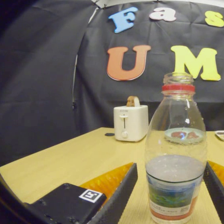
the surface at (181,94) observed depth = 102 mm.
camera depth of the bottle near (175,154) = 93 mm.
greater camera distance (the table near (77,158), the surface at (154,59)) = The surface at (154,59).
